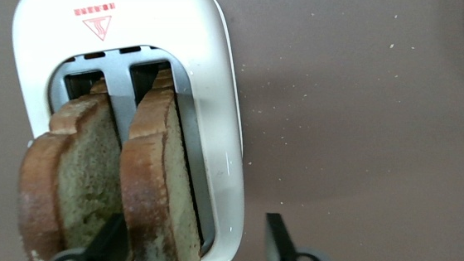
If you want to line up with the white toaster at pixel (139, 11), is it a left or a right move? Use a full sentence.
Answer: Aligning the TCP with the white toaster at pixel (139, 11) requires a shift to the left.
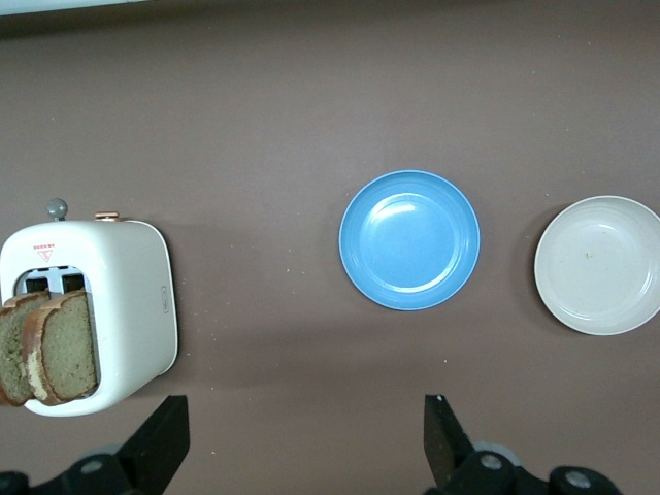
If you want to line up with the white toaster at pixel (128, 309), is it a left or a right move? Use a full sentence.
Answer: Aligning the TCP with the white toaster at pixel (128, 309) requires a shift to the left.
